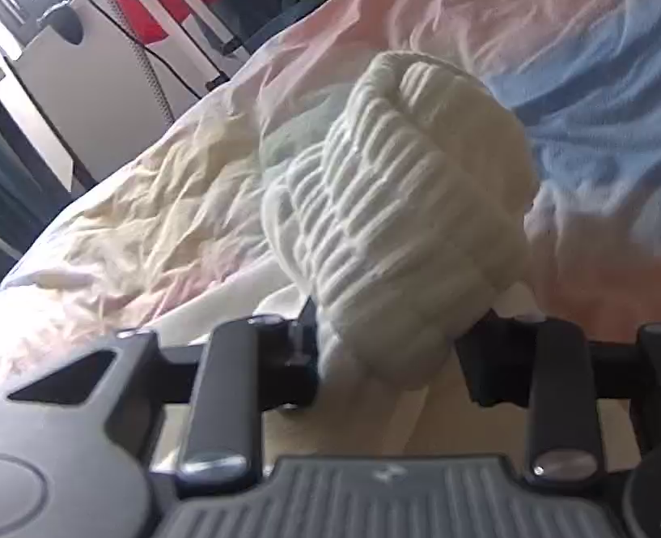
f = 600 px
How far from the camera would you say pixel (x=75, y=102) is, in m? 1.87 metres
nearer the camera? pixel (x=505, y=357) or pixel (x=217, y=446) Pixel (x=217, y=446)
Need depth of pixel (x=235, y=401) from the camera. Give it in m. 0.08 metres
So how far away from us is pixel (x=65, y=97) in this picture, in m? 1.85 metres
Distance from camera to pixel (x=98, y=138): does it exceed 4.4 metres? Yes or no? No
Next, the distance between pixel (x=112, y=87) and pixel (x=65, y=97). Give it in m. 0.18 metres
